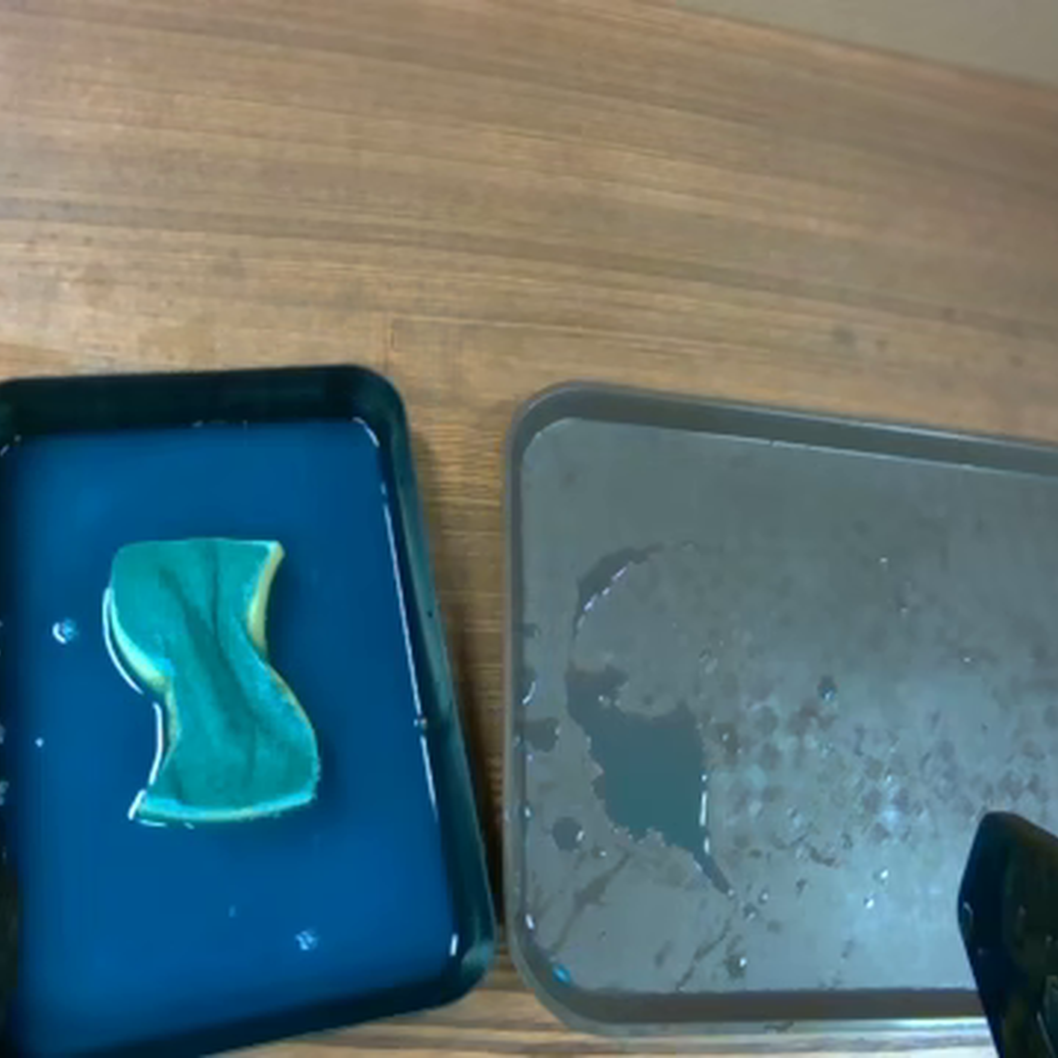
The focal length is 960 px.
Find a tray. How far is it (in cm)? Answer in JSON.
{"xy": [862, 627], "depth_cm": 48.9}
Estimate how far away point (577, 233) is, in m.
0.548
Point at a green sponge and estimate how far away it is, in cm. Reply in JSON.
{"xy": [189, 586], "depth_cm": 38.8}
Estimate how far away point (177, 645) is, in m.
0.378
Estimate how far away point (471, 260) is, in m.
0.524
